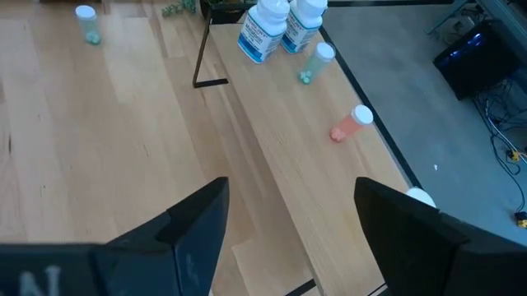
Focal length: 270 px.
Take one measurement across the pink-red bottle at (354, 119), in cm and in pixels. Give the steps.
Physical size ≈ 6.3 cm
Endpoints: (330, 135), (370, 110)
Size in pixels = sqrt((370 - 330)^2 + (135 - 110)^2) = 47 px
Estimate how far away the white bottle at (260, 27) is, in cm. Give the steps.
Physical size ≈ 5.3 cm
Endpoints: (244, 20), (282, 36)
Size in pixels = sqrt((282 - 244)^2 + (36 - 20)^2) = 41 px
Depth = focal length * physical size / size in pixels = 270 * 5.3 / 41 = 34.9 cm
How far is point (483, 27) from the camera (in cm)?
231.0
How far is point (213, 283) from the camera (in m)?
0.38
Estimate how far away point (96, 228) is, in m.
0.36
